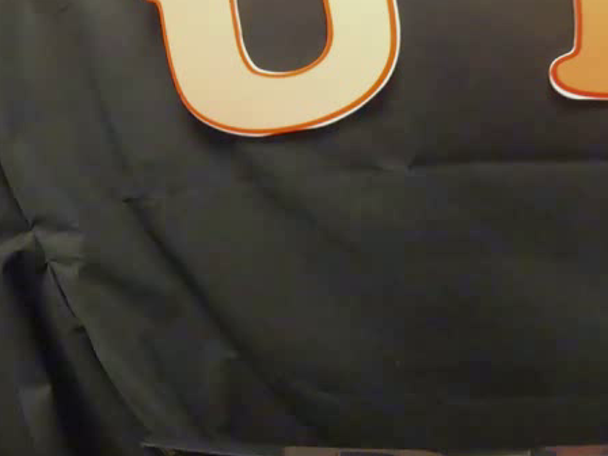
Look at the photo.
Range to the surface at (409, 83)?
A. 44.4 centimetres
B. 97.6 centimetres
A
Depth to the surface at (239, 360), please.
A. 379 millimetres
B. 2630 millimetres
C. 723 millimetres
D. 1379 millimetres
C
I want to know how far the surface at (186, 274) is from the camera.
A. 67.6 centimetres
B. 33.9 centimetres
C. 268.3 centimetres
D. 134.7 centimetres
A
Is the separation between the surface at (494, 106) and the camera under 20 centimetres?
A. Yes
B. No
B
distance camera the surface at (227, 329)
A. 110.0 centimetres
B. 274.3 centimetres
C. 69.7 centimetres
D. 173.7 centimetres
C
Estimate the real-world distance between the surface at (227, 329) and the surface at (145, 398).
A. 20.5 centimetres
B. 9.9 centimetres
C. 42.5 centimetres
A
